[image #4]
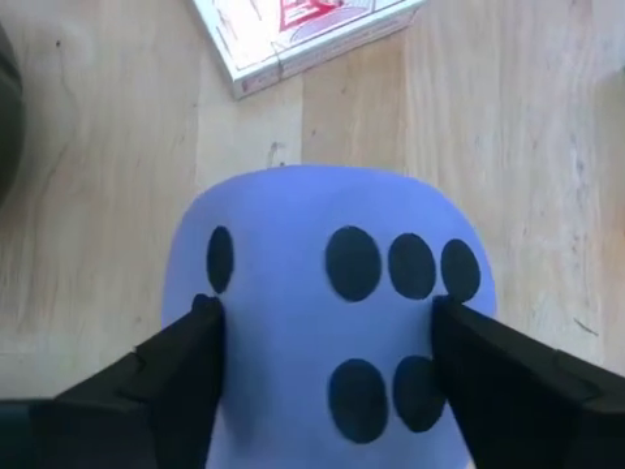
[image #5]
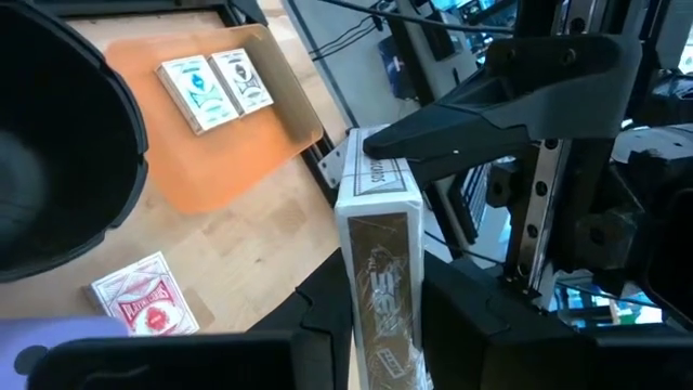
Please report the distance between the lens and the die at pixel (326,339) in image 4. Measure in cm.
~8.7 centimetres.
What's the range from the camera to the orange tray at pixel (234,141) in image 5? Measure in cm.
~48.5 centimetres.
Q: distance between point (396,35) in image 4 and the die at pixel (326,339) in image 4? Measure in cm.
~12.6 centimetres.
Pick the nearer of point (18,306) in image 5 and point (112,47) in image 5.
Point (18,306) in image 5.
